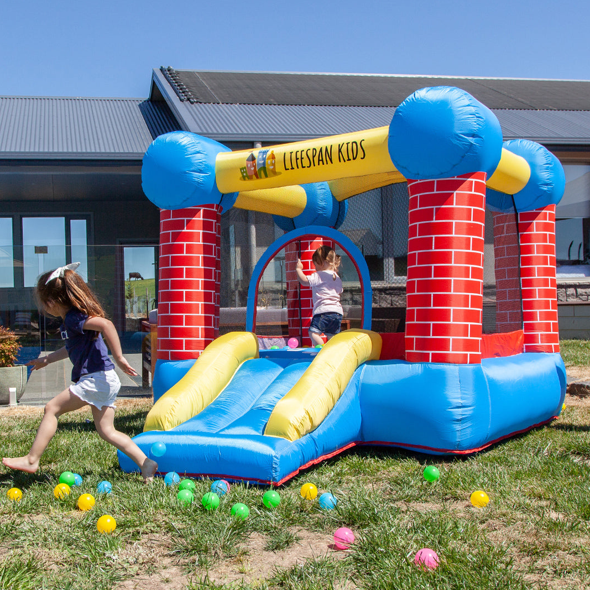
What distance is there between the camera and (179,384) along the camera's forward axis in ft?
16.0

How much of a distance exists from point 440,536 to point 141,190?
12.9 m

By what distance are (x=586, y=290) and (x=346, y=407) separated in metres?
9.55

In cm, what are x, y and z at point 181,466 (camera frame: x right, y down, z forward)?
(-72, 109, 417)

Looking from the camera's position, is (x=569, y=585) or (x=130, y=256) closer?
(x=569, y=585)

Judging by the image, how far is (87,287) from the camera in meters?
4.20

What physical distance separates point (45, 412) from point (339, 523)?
6.18ft

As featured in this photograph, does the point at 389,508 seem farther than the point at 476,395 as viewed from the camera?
No

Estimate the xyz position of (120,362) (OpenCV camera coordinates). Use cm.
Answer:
(-105, 41, 395)

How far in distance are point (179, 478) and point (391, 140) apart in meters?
2.80

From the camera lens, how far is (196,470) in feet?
13.5

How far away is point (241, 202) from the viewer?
6.52 metres

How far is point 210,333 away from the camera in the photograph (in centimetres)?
584

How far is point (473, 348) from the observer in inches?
185

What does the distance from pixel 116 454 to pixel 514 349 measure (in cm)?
361

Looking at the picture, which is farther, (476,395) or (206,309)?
(206,309)

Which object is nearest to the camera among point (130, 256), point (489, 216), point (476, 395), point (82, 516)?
point (82, 516)

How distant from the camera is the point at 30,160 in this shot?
36.5ft

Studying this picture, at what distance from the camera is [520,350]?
616cm

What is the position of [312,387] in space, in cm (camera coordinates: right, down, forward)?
(12, 64, 450)

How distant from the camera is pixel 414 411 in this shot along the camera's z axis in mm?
4658

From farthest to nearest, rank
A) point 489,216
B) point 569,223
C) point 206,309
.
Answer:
1. point 569,223
2. point 489,216
3. point 206,309

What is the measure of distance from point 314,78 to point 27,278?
441 inches
